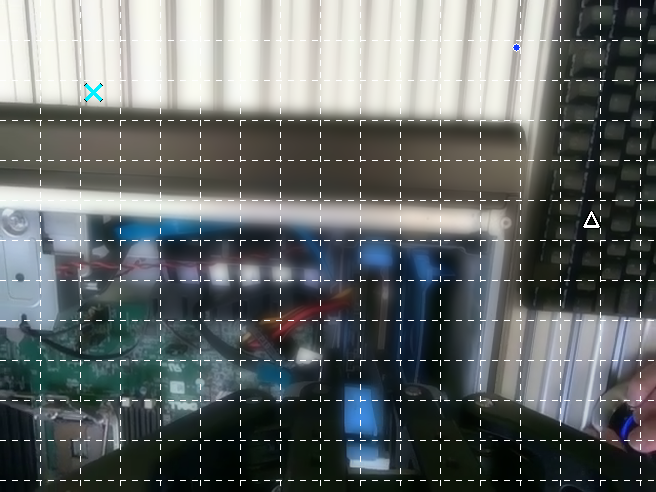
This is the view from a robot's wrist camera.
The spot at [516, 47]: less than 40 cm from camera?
Yep.
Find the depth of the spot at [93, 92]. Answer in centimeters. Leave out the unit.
34.5
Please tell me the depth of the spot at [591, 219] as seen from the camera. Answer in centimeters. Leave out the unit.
30.8
